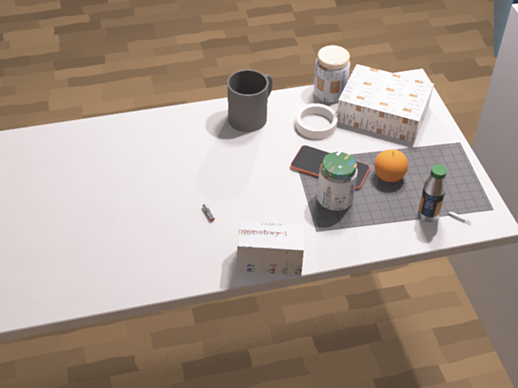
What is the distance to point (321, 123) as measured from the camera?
189.1 cm

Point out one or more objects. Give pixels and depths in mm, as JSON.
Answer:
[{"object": "jar", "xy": [331, 73], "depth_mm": 1871}]

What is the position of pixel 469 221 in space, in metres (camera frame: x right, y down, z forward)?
(0.429, 0.055, 1.685)

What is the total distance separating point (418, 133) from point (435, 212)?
0.266 m

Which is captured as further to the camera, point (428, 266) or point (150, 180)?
point (428, 266)

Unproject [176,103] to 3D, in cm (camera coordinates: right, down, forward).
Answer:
(-30.8, -33.8, 310.2)

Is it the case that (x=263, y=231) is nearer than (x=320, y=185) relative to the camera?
Yes

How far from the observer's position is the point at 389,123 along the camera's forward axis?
1.837m

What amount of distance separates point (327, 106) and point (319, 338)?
31.53 inches

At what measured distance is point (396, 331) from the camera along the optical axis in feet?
7.953

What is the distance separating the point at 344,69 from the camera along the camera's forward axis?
187.5 cm

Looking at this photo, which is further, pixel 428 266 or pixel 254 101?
pixel 428 266

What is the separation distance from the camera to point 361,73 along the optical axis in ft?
6.265

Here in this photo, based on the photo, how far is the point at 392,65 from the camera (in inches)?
129.32

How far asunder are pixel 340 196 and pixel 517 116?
62.7cm

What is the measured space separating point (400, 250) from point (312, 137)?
35.9 cm

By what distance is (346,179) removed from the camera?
5.384 feet

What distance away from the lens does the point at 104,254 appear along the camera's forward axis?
161.8 centimetres
